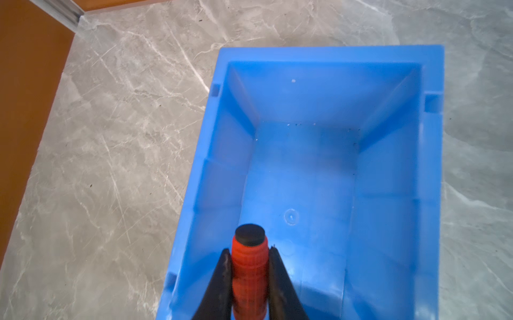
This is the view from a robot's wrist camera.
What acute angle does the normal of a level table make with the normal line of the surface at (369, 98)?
Around 89 degrees
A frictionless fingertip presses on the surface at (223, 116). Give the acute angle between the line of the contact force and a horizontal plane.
Around 3 degrees
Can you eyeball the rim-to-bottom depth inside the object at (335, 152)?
Around 11 cm
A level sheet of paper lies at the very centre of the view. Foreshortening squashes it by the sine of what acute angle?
Around 73 degrees
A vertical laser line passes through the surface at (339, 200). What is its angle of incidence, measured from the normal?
Around 1 degree
